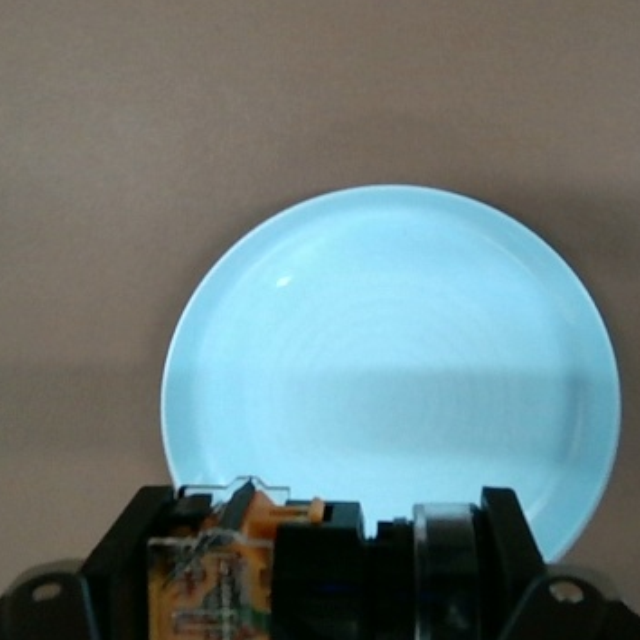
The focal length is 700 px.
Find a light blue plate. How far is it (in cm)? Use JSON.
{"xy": [389, 349], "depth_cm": 29.4}
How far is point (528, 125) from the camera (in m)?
0.289
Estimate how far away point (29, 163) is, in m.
0.290
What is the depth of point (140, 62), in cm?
28.5
